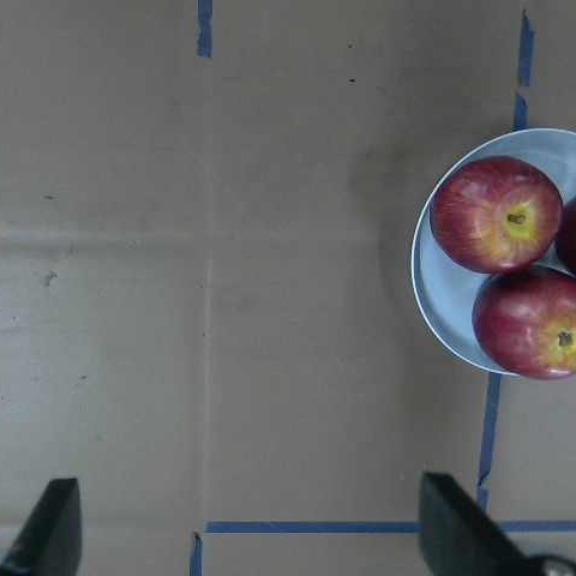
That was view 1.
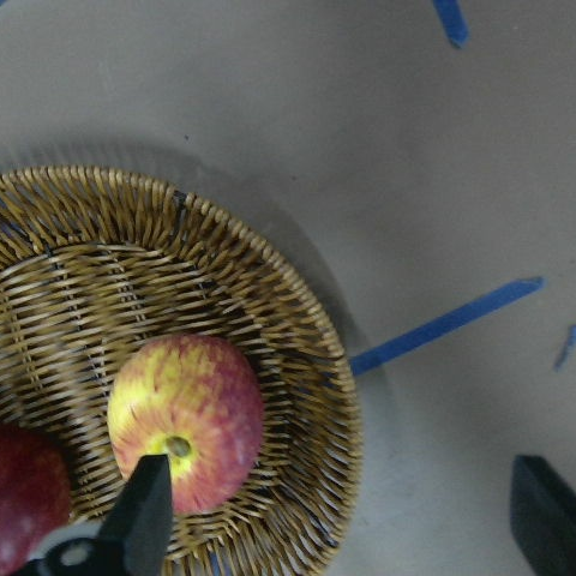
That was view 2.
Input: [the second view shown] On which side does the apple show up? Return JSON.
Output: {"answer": "left"}
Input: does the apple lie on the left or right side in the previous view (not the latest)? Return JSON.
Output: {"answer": "right"}
